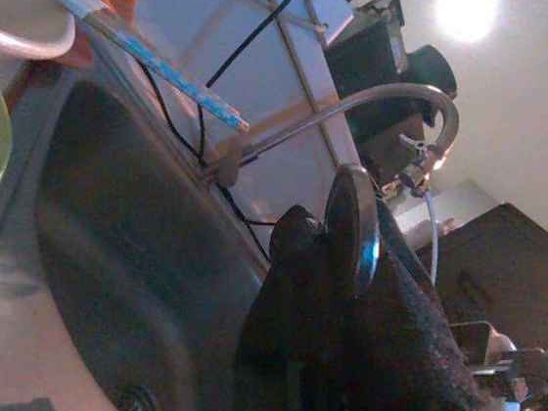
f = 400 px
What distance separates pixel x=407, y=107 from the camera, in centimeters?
67.7 cm
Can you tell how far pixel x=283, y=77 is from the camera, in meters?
0.545 m
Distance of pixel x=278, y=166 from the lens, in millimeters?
650 mm
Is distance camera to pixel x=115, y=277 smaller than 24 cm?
nope
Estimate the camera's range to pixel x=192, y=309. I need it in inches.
23.8 in
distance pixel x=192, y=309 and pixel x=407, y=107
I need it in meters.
0.493 m
